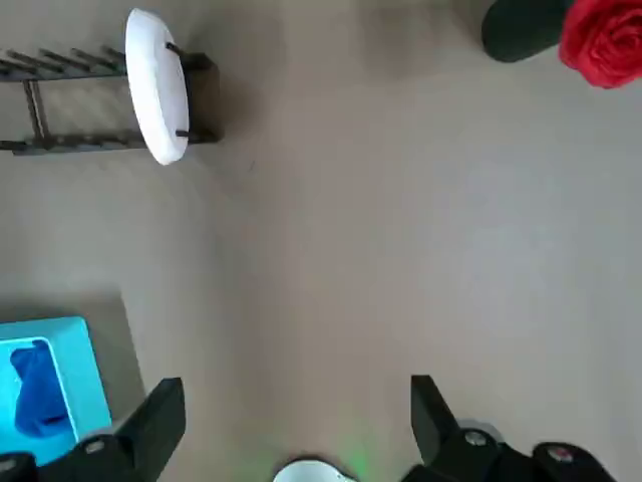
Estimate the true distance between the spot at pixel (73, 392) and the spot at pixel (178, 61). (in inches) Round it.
21 inches
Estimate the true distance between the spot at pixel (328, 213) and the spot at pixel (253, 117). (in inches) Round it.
7 inches
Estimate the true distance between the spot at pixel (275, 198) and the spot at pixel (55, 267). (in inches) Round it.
15 inches
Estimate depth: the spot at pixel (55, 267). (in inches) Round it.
26 inches
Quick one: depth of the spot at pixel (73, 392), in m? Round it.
0.61 meters
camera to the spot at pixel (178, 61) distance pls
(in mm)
512 millimeters
